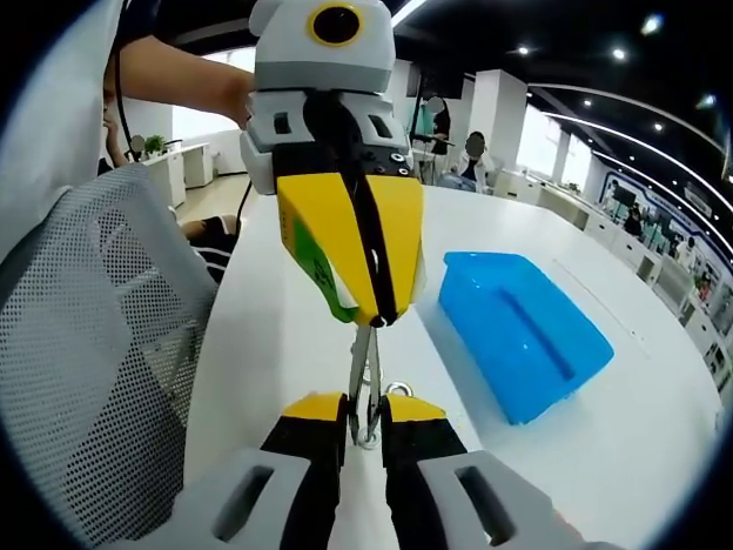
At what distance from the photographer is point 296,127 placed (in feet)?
0.289

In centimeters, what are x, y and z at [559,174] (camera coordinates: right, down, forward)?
(447.7, -237.8, 410.5)

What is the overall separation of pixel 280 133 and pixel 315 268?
0.200ft

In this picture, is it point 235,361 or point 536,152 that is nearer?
point 235,361

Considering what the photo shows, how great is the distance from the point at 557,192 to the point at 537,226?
2628mm

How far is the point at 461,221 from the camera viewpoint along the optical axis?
0.480 m

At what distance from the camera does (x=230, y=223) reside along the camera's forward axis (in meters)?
0.955

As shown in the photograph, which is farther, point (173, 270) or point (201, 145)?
point (201, 145)

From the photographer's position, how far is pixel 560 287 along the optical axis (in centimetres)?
31.3

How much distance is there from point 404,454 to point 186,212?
3.173 metres

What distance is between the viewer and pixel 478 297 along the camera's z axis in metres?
0.184

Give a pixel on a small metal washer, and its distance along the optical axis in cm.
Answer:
(396, 387), 16.2 cm

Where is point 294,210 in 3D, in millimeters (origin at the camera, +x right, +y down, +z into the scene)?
(-23, -20, 74)

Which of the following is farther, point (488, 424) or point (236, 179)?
point (236, 179)

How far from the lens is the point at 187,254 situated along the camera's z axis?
0.647ft

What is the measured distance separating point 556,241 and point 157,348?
2.563ft

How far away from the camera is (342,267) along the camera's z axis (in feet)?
0.235

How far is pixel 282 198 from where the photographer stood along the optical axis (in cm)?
7.6

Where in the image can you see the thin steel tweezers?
(360, 363)
